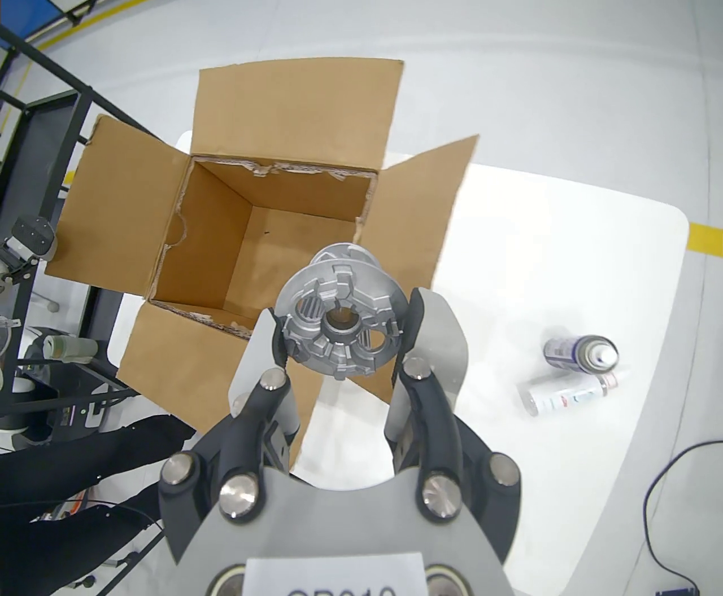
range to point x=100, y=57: 191.5 cm
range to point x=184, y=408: 33.8 cm
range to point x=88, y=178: 34.6 cm
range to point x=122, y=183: 37.0 cm
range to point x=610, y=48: 93.6 cm
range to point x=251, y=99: 36.9 cm
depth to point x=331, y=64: 32.4 cm
